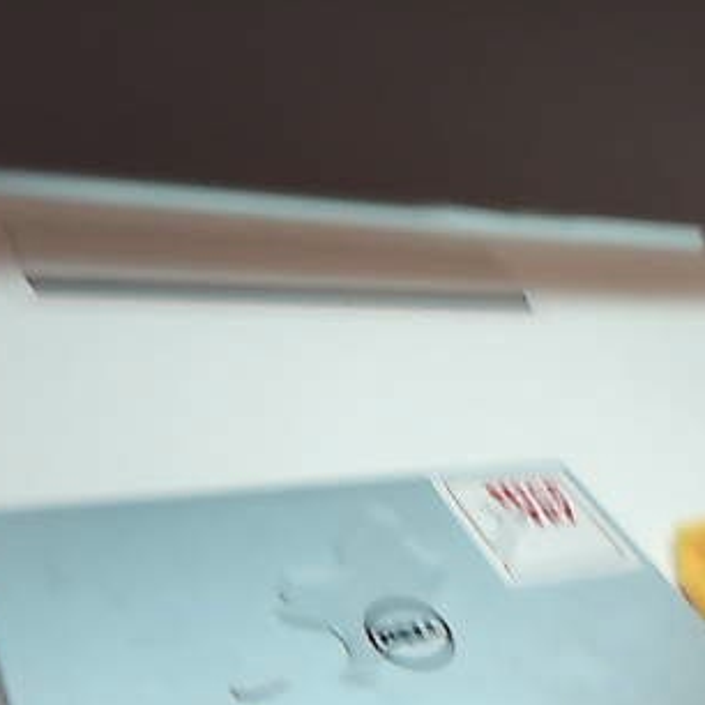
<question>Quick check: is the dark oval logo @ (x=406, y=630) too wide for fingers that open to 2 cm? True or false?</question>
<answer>True.</answer>
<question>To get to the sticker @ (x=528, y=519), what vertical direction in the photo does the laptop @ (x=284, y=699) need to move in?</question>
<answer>Up.</answer>
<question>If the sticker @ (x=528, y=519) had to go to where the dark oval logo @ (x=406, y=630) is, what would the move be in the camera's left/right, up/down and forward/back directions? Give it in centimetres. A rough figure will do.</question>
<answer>6 cm left / 5 cm down / 10 cm back.</answer>
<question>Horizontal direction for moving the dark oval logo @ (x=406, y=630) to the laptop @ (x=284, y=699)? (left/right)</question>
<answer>Left.</answer>
